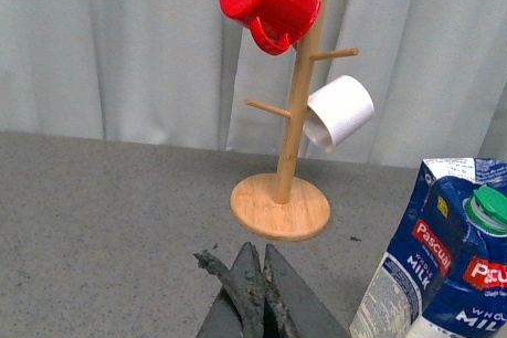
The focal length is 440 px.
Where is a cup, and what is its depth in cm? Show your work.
Location: (340, 107)
Edge pixels: (306, 135), (363, 87)
Size in pixels = sqrt((363 - 306)^2 + (135 - 87)^2) = 75 px
True size ≈ 9.3 cm
Distance from the camera = focal length * true size / size in pixels = 440 * 9.3 / 75 = 54.6 cm
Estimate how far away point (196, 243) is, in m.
0.519
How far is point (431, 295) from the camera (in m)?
0.308
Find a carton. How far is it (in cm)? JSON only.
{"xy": [449, 281], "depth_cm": 29.0}
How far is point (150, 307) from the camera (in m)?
0.437
